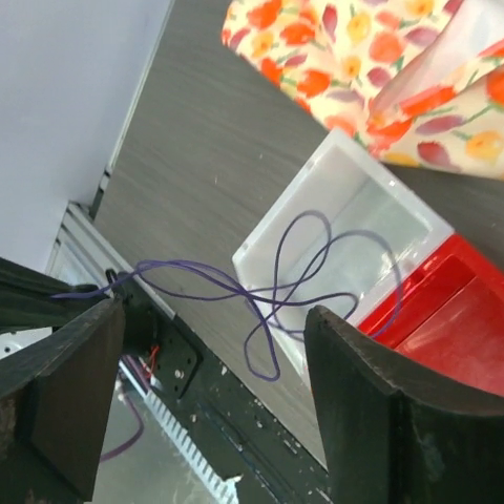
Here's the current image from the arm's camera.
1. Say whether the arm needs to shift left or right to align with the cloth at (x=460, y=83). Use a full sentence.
The lateral correction needed for the cloth at (x=460, y=83) is to the right.
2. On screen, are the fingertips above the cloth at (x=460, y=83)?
No.
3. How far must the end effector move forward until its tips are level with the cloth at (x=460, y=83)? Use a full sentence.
The approach-axis offset between the TCP and the cloth at (x=460, y=83) is 9.3 in.
